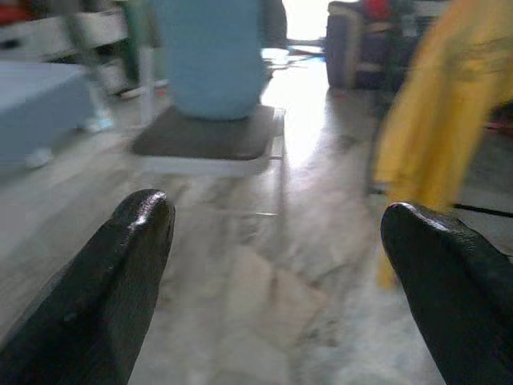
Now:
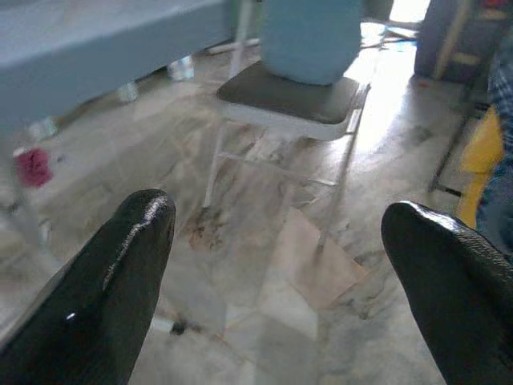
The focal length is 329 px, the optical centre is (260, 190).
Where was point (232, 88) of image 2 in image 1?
[147, 140]
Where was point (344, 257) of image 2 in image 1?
[299, 285]
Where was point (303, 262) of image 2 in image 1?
[259, 301]
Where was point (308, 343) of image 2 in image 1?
out of view
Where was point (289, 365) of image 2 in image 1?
out of view
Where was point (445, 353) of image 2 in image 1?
on the gripper
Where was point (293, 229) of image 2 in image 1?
[243, 268]
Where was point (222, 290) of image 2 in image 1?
[179, 357]
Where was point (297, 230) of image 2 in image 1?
[247, 268]
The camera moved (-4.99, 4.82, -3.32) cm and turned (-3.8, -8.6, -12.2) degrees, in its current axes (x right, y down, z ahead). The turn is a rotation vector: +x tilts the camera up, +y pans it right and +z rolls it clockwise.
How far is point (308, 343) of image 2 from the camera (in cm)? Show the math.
In image 1: out of view, so can't triangulate
Depth by eye: about 82.5 cm
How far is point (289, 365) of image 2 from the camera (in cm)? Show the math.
In image 1: out of view, so can't triangulate
Depth by eye: about 79.0 cm
